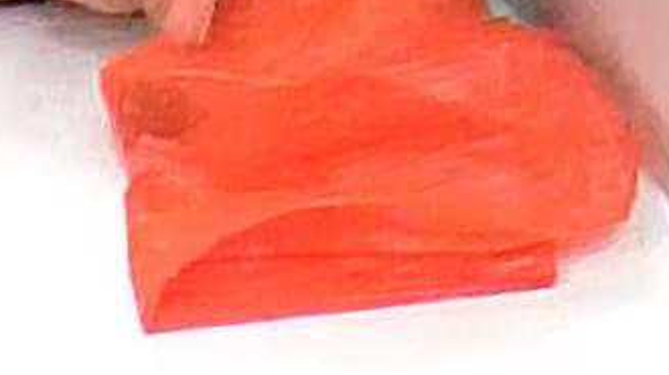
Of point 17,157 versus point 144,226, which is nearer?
point 144,226

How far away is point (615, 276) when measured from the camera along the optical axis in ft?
2.249

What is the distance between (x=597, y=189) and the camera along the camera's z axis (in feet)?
2.247

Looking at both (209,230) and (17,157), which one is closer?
(209,230)

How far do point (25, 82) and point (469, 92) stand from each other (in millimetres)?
289

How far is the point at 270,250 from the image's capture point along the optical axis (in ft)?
2.255

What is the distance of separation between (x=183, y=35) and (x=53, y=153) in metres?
0.202

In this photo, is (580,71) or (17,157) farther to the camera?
(17,157)

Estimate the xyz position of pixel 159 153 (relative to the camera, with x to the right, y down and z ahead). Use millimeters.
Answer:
(-82, -16, 725)

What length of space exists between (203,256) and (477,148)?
5.09 inches

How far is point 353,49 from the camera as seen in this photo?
686 mm

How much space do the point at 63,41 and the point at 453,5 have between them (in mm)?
243

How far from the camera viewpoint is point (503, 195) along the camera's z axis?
68.9 centimetres

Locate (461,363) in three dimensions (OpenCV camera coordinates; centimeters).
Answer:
(5.8, 8.1, 71.8)

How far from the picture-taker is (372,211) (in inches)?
27.11

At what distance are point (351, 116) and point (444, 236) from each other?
0.221 ft

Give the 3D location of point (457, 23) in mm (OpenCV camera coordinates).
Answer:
(54, -73, 686)

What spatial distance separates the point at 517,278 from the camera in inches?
27.25

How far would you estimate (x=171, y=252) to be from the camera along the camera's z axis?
0.688m

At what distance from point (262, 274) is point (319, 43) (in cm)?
10.5

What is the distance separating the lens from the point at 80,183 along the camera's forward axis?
88.9cm
